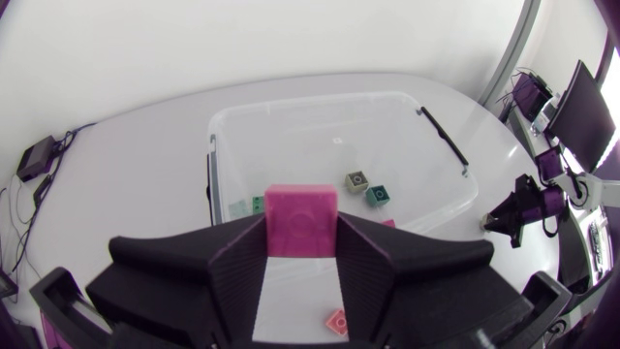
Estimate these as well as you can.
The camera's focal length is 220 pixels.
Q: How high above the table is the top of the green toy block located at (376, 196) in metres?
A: 0.026
